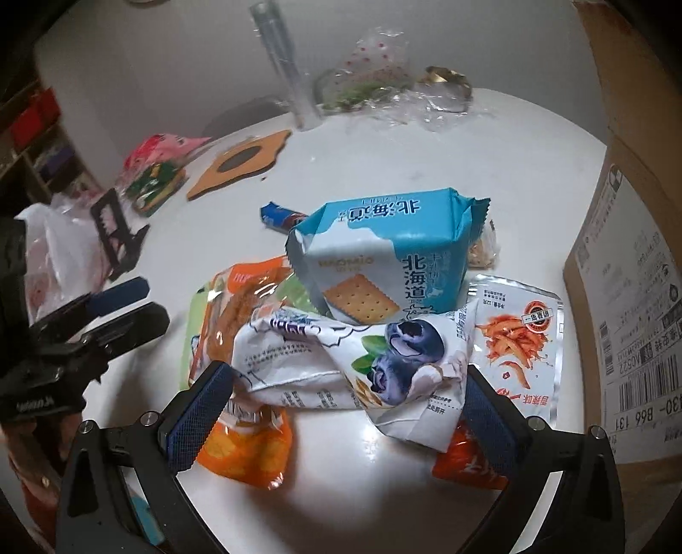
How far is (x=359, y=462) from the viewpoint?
118 mm

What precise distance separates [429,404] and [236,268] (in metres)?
0.19

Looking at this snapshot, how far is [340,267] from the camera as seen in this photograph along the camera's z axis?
11.7 centimetres

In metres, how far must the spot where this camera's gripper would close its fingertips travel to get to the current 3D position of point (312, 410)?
0.04

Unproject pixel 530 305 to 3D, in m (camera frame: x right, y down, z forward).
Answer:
(0.120, 0.010, 0.134)

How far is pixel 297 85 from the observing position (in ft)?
1.23

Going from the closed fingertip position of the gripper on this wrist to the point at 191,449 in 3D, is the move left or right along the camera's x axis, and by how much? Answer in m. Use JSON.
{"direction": "left", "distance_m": 0.050}

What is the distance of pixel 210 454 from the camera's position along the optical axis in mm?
120

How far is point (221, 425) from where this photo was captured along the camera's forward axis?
13.4 centimetres

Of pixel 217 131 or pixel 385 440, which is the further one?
pixel 217 131

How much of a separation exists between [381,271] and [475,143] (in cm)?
29.5

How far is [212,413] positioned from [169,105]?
1.47 meters

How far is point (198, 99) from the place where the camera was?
84.7cm

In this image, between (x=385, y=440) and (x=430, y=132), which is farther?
(x=430, y=132)

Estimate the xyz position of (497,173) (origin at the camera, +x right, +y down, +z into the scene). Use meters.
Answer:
(0.172, -0.128, 0.229)

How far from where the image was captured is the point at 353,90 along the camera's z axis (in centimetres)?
39.3

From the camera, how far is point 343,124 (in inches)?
16.27

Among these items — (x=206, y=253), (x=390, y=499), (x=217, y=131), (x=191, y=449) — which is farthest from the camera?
(x=217, y=131)

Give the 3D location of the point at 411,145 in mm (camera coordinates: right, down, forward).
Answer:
(95, -191, 301)

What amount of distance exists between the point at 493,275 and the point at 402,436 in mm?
128

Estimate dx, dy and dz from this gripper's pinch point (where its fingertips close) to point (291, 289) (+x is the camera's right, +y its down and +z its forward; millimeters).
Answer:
(-36, -37, 59)

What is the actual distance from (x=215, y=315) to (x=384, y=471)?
0.16m

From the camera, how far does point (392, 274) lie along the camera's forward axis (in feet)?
0.38

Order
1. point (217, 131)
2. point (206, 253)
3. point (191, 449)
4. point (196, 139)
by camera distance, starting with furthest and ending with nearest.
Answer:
point (217, 131)
point (196, 139)
point (206, 253)
point (191, 449)

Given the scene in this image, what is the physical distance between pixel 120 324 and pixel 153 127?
150.9 centimetres

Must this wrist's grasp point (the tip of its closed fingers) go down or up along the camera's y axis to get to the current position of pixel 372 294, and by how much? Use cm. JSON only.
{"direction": "up", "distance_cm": 3.4}

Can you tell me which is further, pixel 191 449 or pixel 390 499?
pixel 390 499
